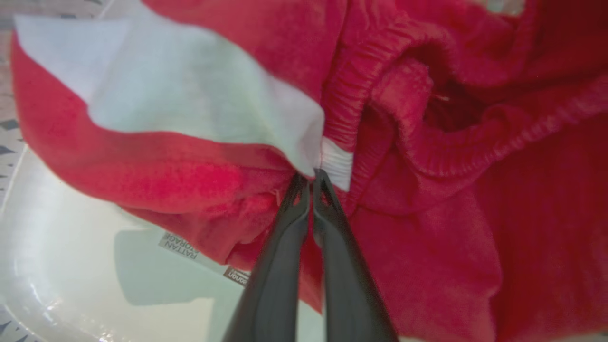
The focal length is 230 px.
In the real scene, point [88, 286] and point [58, 202] are separated by 5.1cm, point to point.
The camera is separated from point [79, 290] by 12.2cm.
Measured point to point, point [52, 188] and point [197, 303] are 9.7cm apart.
The estimated distance from point [72, 205] to point [79, 290] is 5.0cm.
In the depth comparison of point [197, 303] and point [58, 202], the closer one is point [58, 202].
The distance between the lens and point [72, 205] is 11.3cm.
Measured from the camera, the farther of point [204, 305] and point [52, 188] is point [204, 305].
In camera coordinates, point [88, 286] has a depth of 12.3cm.
